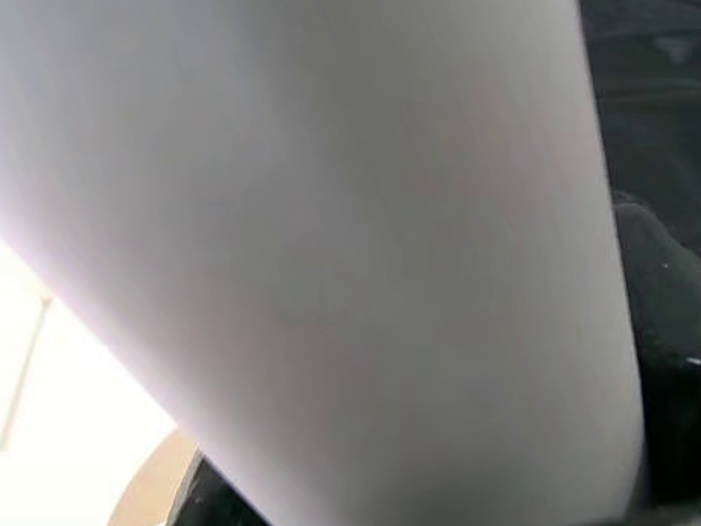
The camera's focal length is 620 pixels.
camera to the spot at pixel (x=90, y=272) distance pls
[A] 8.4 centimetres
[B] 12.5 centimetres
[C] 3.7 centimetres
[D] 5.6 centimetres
D
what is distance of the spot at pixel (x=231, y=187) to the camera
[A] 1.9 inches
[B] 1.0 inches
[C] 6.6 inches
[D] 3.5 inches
A
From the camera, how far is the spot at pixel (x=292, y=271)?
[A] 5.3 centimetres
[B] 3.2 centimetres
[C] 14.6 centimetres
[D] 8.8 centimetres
A
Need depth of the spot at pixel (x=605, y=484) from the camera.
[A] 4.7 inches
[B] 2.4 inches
B
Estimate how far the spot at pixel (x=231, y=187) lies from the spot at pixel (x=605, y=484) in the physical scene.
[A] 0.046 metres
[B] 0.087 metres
A
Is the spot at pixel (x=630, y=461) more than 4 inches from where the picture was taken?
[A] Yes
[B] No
B
